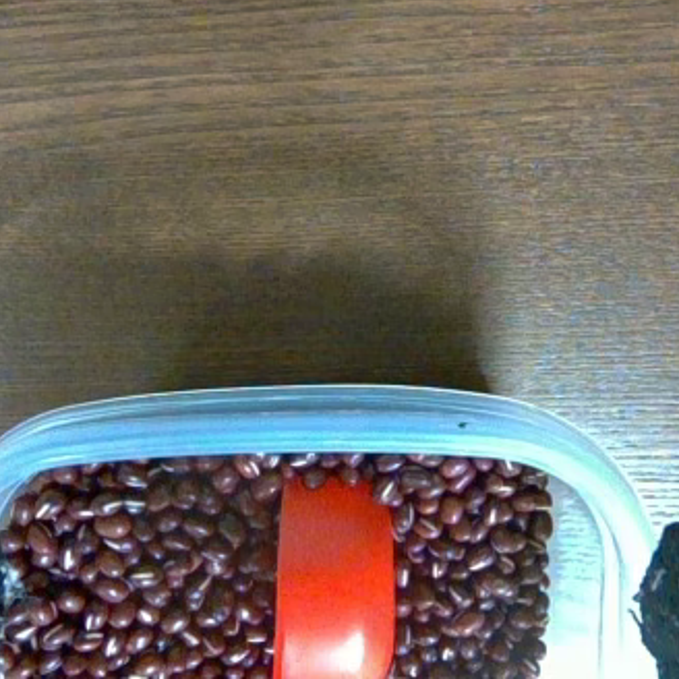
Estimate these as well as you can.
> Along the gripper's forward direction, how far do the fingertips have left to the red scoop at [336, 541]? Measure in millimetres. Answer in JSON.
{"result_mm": 52}
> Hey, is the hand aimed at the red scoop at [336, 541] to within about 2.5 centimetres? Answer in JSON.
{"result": false}
